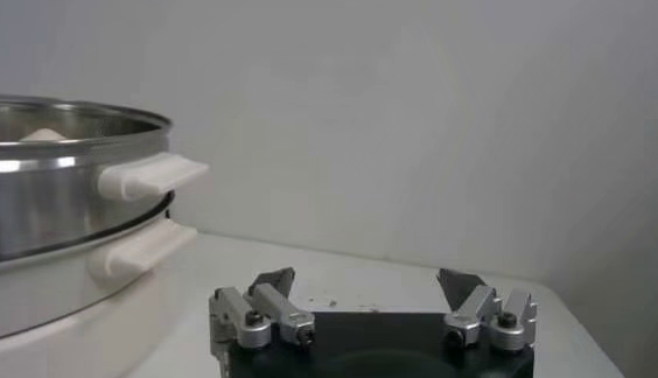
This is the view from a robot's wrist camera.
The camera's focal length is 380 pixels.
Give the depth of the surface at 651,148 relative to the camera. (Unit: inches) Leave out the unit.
20.4
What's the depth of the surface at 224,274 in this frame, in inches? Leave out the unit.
21.7
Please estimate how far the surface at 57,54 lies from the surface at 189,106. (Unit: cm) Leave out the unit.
23.5
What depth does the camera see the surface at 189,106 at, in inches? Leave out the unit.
24.7
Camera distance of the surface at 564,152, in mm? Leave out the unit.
541
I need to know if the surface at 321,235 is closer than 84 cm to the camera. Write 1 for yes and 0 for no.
1
